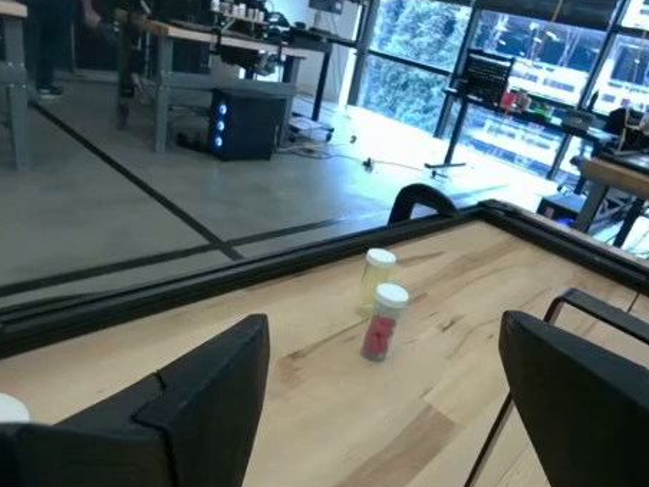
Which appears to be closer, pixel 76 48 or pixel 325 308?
pixel 325 308

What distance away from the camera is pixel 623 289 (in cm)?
63.9

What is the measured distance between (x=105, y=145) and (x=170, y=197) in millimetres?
817

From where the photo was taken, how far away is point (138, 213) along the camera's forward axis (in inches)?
89.33

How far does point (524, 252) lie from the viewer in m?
0.687

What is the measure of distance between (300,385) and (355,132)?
419.9cm

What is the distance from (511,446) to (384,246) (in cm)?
31.3

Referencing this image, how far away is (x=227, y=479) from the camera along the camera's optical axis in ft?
0.261

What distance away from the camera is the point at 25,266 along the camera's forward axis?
1.694m

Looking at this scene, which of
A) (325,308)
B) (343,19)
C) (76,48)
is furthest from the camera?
(343,19)

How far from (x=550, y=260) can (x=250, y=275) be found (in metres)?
0.466

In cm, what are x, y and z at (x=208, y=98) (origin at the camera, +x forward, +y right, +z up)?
(377.8, -92.4, 116.2)

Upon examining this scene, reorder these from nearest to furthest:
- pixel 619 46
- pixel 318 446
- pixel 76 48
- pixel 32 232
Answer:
pixel 318 446 → pixel 32 232 → pixel 619 46 → pixel 76 48

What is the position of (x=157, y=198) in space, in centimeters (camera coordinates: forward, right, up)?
(246.6, -87.3, 23.2)

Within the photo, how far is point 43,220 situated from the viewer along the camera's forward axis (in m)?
2.009

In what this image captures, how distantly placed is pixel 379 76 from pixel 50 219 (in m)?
3.563

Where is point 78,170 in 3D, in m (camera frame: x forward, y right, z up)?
(2.569, -1.336, 0.397)

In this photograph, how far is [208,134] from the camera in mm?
3273

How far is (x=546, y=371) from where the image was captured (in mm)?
83

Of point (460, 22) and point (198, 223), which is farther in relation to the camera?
point (460, 22)

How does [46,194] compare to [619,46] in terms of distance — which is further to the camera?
[619,46]

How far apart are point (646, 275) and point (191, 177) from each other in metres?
2.573

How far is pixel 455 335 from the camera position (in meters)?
0.443
